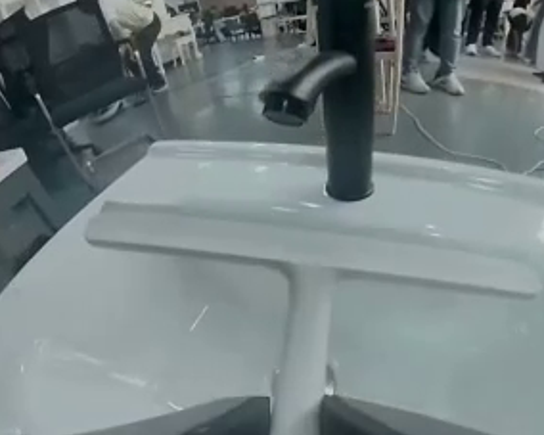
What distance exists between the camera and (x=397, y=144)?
1396mm

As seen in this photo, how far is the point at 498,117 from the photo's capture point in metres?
1.536

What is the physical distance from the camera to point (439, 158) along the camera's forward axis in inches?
48.42

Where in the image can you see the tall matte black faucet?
(341, 77)

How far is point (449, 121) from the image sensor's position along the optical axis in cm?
155.7

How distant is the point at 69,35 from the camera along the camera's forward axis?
1.433 metres

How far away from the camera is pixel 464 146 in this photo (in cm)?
129.3

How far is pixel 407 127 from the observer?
5.085ft
